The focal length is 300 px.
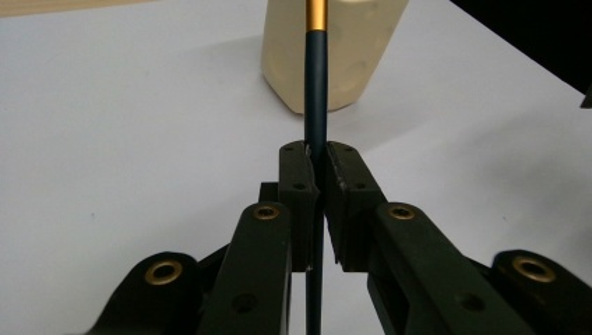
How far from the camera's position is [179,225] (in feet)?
0.640

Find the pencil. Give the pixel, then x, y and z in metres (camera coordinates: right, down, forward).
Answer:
[316, 84], at (0.007, -0.028, 0.101)

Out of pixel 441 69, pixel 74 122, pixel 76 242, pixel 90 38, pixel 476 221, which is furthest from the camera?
pixel 441 69

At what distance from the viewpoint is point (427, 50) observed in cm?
38.5

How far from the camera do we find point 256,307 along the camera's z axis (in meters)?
0.049

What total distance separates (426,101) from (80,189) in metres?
0.320

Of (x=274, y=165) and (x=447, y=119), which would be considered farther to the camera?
(x=447, y=119)

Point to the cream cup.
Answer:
[363, 42]

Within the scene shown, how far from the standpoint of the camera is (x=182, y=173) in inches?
8.53

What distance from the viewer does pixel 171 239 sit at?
18.9cm

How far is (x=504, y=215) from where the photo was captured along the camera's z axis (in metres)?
0.257

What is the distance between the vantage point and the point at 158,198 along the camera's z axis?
0.664 ft

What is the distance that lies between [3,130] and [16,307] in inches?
4.92

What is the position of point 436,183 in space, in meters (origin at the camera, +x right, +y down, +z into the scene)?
(0.121, 0.014, 0.262)

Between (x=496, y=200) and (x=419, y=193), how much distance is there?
0.075 meters

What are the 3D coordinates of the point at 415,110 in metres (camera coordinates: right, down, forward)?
(0.123, -0.059, 0.312)

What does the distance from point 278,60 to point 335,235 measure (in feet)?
0.641

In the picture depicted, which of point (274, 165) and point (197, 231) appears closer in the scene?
point (197, 231)

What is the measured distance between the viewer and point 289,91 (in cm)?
25.6
